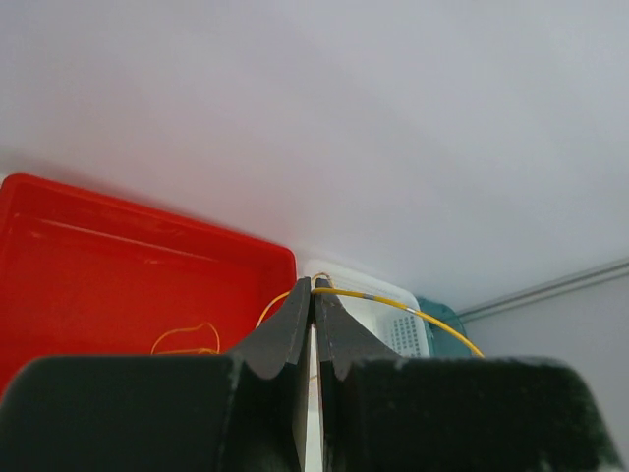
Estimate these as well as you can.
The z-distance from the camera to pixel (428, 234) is 0.71 meters.
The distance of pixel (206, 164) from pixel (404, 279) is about 0.54 meters.
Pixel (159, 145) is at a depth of 0.49 meters.
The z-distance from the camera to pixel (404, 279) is 0.88 meters.
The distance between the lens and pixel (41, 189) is 0.48 meters.
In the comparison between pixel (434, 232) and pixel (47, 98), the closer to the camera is pixel (47, 98).
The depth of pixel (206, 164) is 0.53 meters.
